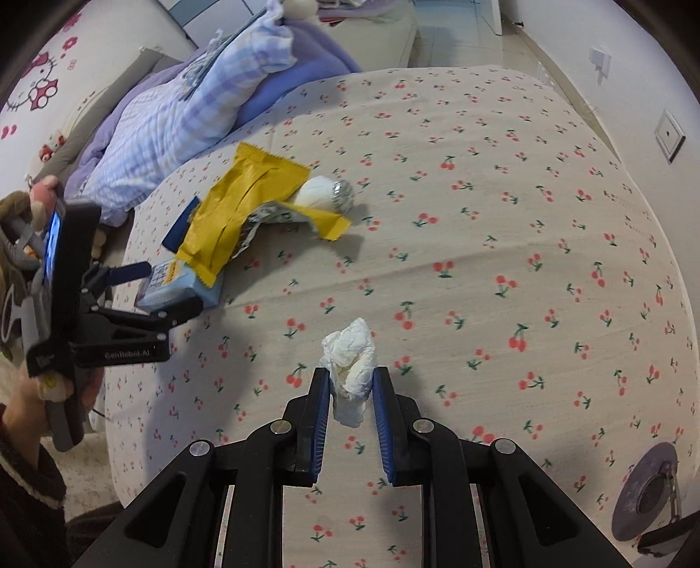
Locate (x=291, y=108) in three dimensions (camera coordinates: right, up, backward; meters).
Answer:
(-0.087, 0.284, -0.299)

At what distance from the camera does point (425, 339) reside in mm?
167

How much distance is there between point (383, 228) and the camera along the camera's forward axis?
20.0 centimetres

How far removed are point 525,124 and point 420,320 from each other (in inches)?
9.57

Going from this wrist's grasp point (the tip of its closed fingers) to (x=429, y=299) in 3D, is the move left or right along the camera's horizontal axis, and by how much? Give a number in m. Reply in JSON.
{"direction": "right", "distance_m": 0.050}

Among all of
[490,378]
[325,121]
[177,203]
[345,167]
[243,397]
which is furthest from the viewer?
[177,203]

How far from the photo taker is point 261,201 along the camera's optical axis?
18.2cm

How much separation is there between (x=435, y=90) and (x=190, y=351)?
0.40 metres

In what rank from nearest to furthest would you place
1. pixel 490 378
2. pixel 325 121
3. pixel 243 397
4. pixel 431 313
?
pixel 490 378, pixel 431 313, pixel 243 397, pixel 325 121

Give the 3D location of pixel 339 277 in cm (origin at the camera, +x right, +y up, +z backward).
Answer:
(-1.0, 2.3, -19.9)

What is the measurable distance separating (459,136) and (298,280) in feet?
0.67

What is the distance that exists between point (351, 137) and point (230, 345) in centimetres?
23.8

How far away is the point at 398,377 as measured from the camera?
0.542 ft

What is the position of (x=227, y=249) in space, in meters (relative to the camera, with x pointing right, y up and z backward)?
(-0.097, 0.046, -0.190)

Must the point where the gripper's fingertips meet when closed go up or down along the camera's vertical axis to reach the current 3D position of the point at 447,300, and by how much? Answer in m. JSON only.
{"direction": "up", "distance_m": 0.041}

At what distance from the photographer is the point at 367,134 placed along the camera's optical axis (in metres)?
0.24

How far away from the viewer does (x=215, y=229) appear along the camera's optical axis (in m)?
0.19

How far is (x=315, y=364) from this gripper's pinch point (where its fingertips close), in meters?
0.06

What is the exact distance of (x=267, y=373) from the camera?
192mm

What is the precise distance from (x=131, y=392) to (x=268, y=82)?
0.46 m

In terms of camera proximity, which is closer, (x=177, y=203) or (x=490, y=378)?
(x=490, y=378)

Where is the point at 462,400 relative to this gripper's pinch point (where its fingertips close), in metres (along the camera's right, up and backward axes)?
(0.066, -0.020, -0.019)

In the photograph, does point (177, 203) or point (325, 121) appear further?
point (177, 203)

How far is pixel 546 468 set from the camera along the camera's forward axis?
0.11 meters

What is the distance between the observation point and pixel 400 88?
0.25 meters

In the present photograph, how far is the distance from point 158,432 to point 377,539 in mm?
243

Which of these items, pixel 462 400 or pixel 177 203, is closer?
pixel 462 400
